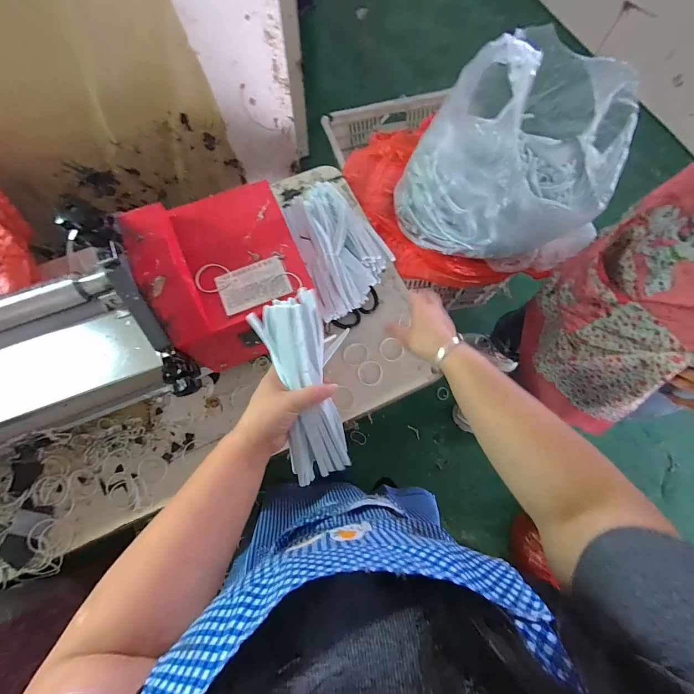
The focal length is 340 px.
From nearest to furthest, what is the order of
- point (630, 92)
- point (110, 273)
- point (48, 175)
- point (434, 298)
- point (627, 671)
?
1. point (627, 671)
2. point (110, 273)
3. point (434, 298)
4. point (630, 92)
5. point (48, 175)

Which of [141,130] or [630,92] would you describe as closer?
[630,92]

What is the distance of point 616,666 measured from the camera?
16.9 centimetres

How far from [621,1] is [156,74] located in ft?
6.63

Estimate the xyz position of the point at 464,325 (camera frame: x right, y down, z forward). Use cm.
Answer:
(56.7, -10.5, 162.2)

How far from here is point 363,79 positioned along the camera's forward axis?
6.215 ft

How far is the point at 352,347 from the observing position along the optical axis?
641 millimetres

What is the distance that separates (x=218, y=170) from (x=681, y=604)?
3.294 ft

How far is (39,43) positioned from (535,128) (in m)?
0.88

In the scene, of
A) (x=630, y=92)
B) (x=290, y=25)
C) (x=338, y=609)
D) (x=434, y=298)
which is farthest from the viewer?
(x=290, y=25)

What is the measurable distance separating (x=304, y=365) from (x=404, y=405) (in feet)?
3.23

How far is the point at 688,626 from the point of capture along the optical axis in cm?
18.2

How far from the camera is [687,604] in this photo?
19.2cm

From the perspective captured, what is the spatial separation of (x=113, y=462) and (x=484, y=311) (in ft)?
4.80

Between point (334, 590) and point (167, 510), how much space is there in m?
0.18

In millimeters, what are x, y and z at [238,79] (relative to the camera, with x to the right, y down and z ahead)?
(-221, -547, 688)

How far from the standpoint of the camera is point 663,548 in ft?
0.77

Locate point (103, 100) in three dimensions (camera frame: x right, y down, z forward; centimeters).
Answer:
(-43.9, -44.5, 60.7)

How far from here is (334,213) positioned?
2.035ft

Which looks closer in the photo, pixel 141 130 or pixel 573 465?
pixel 573 465

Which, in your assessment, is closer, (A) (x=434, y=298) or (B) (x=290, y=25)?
(A) (x=434, y=298)

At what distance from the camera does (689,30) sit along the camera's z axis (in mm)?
1365

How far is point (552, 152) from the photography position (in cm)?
69.8
